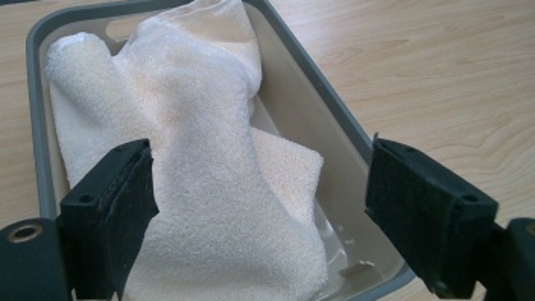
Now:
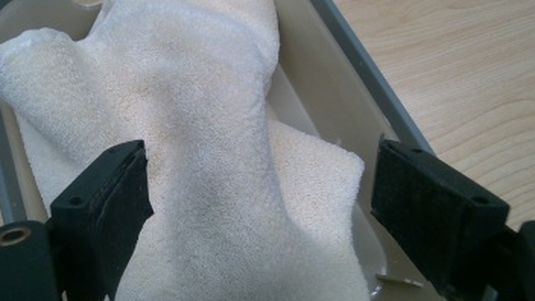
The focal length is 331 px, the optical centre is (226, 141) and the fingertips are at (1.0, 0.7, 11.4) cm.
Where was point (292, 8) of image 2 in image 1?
[272, 54]
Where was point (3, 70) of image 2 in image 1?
[61, 54]
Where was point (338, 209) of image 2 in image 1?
[302, 190]
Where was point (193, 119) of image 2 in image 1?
[194, 108]
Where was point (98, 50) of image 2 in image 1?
[123, 64]
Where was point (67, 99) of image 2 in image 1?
[103, 77]
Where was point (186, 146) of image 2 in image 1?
[186, 130]
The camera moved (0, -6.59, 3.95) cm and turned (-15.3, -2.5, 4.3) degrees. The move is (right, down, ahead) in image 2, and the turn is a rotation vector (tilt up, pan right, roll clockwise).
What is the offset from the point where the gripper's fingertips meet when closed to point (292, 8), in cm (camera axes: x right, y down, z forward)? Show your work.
Same point in image 1: (272, 54)
Lens distortion: small
With the camera's turn undone = (272, 54) rotated by (15.3, 2.5, -4.3) degrees = (282, -56)
Shift in y = -56 - 8 = -64 px
Pixels from centre = -56 - 141 = -197 px
Depth = (focal length × move down - pixels from centre × move ahead) / shift = (331 × (-6.59) - (-197) × 3.95) / (-64) = (-2181.29 - (-778.15)) / (-64) = -1403.14 / (-64) = 21.9 cm
Right of the camera = (x - centre x) × depth / focal length = (292 - 226) × 21.9 / 331 = 4.4 cm
Down from the camera = (y - centre y) × depth / focal length = (8 - 141) × 21.9 / 331 = -8.8 cm
From the fingertips = (right, down, depth) - fingertips = (4.4, -8.8, 21.9) - (1.0, 0.7, 11.4) = (3.4, -9.5, 10.5) cm
Would the fingertips close on that exact spot? no
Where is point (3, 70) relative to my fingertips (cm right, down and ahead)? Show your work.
Same point in image 1: (61, 54)
Lens distortion: small
With the camera's turn undone = (61, 54) rotated by (15.3, 2.5, -4.3) degrees = (52, -33)
Shift in y = -33 - 70 = -103 px
Pixels from centre = -33 - 141 = -174 px
Depth = (focal length × move down - pixels from centre × move ahead) / shift = (331 × (-6.59) - (-174) × 3.95) / (-103) = (-2181.29 - (-687.3)) / (-103) = -1493.99 / (-103) = 14.5 cm
Right of the camera = (x - centre x) × depth / focal length = (3 - 226) × 14.5 / 331 = -9.8 cm
Down from the camera = (y - centre y) × depth / focal length = (70 - 141) × 14.5 / 331 = -3.1 cm
From the fingertips = (right, down, depth) - fingertips = (-9.8, -3.1, 14.5) - (1.0, 0.7, 11.4) = (-10.8, -3.8, 3.1) cm
Would the fingertips close on that exact spot? no
